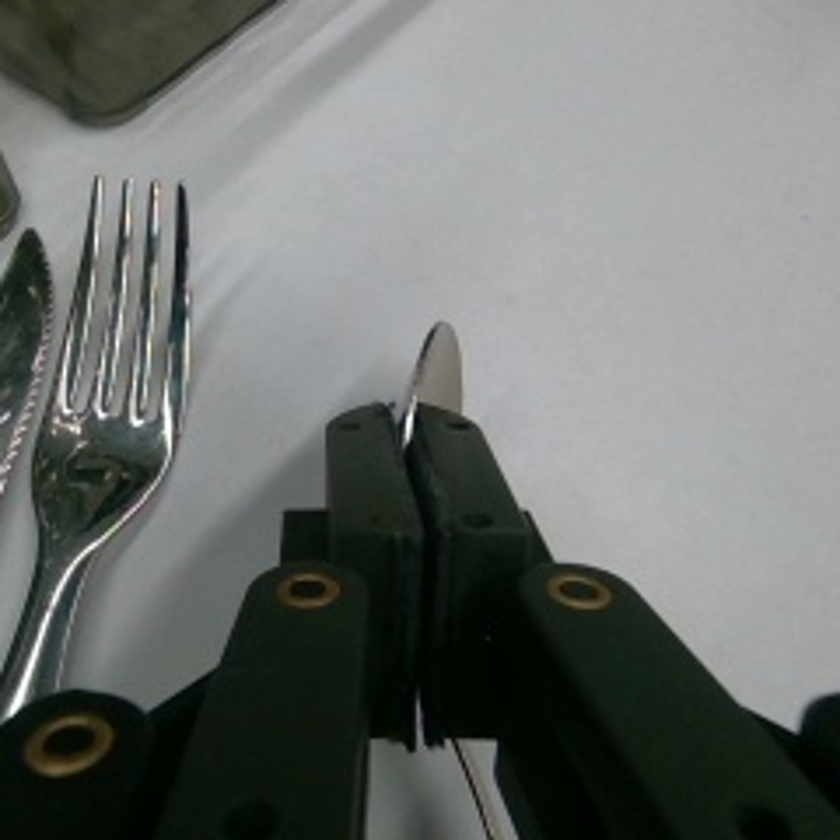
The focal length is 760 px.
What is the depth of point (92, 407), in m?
0.14
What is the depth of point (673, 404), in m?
0.14
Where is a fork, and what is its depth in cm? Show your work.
Location: (113, 411)
Endpoints: (36, 455), (159, 483)
Size in the image = √((159 − 36)² + (483 − 455)²) = 126 px
Real size ≈ 2.1 cm
Distance from the camera = focal length × real size ÷ size in the image = 760 × 2.1 ÷ 126 = 12.7 cm
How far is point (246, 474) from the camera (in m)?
0.13
